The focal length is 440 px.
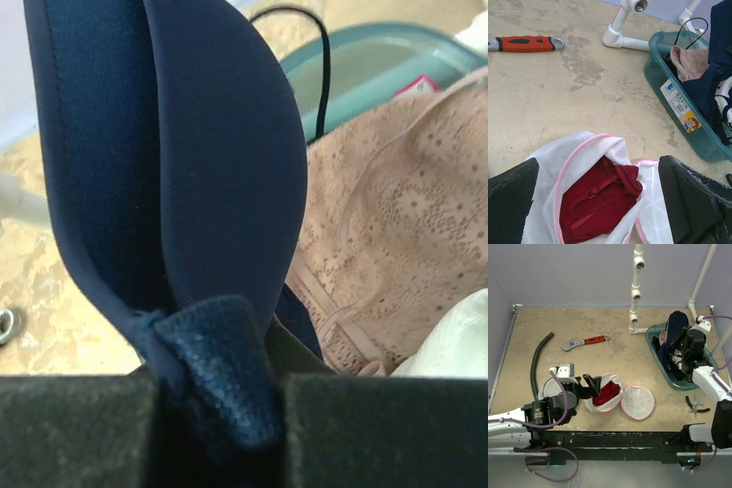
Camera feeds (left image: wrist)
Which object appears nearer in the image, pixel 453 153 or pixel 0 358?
pixel 453 153

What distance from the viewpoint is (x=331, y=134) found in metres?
0.264

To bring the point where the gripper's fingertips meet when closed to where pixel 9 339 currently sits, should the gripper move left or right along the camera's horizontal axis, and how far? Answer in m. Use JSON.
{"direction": "left", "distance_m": 0.224}

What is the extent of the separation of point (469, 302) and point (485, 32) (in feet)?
0.692

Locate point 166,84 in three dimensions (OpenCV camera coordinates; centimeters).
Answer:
(-1.6, -3.4, 9.3)

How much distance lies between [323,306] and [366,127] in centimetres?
10.2

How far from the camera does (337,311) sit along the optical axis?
22.4 cm

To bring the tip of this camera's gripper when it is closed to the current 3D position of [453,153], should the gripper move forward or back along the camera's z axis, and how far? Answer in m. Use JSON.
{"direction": "forward", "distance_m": 0.056}

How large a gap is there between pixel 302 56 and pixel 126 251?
23.1cm

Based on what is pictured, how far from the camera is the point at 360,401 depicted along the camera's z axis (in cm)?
3.3

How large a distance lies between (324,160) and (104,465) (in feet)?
0.814

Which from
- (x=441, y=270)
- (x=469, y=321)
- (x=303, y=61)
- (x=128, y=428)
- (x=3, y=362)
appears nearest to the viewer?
(x=128, y=428)

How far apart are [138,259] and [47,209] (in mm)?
275

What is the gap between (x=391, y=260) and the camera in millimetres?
222

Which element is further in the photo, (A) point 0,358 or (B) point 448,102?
(A) point 0,358

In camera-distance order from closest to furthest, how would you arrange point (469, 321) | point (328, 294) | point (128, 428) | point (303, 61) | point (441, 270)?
point (128, 428) < point (469, 321) < point (441, 270) < point (328, 294) < point (303, 61)

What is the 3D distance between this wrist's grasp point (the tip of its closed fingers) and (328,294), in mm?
98

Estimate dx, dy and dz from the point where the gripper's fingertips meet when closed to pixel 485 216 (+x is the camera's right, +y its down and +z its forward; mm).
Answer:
(108, -30, 42)

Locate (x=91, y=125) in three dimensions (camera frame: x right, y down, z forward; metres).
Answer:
(-0.030, -0.023, 0.085)

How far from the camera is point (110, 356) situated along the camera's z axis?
1.211 ft

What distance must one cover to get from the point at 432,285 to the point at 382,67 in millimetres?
138

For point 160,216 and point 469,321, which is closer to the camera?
point 160,216

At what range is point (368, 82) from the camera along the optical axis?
26.8 centimetres

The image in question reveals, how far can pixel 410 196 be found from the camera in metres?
0.218

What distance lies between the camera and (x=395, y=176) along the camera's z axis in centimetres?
22.7

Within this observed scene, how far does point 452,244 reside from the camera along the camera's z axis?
199 mm

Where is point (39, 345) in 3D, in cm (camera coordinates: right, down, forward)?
(-18.9, 9.4, 40.4)
